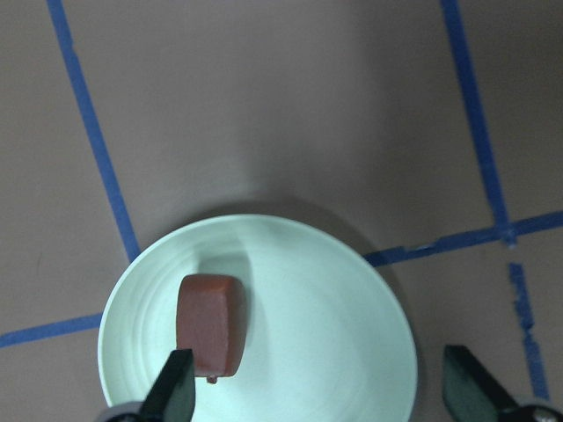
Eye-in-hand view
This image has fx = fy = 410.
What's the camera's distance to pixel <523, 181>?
25.0 centimetres.
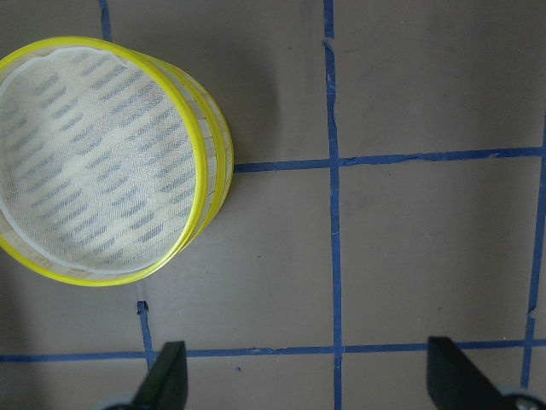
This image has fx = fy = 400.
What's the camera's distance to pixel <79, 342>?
51.9 centimetres.
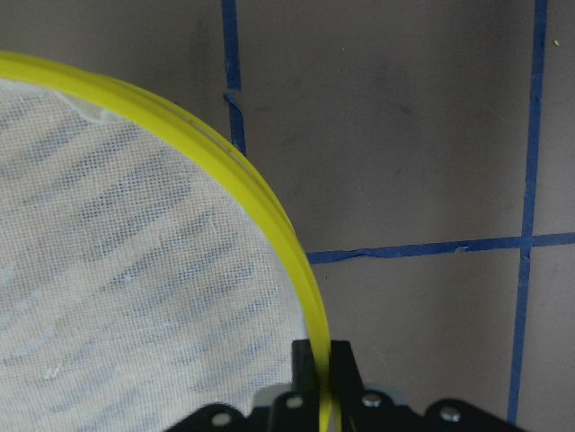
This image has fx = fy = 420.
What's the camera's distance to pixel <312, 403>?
11.4 centimetres.
